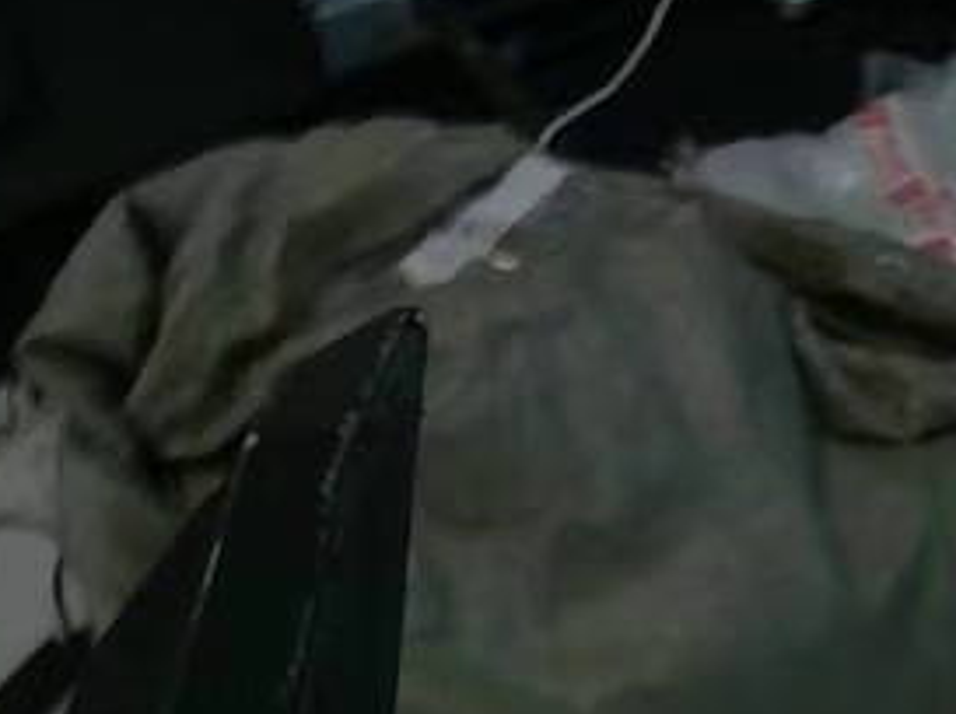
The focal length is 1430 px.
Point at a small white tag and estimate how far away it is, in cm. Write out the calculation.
Pixel: (478, 225)
Opposite edges: (411, 285), (554, 162)
Apparent size = √((554 − 411)² + (285 − 162)²) = 189 px
Real size ≈ 10.3 cm
Distance from the camera = focal length × real size ÷ apparent size = 1430 × 10.3 ÷ 189 = 77.9 cm
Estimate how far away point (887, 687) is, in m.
0.712
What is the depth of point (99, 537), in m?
0.678
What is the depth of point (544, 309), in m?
0.723
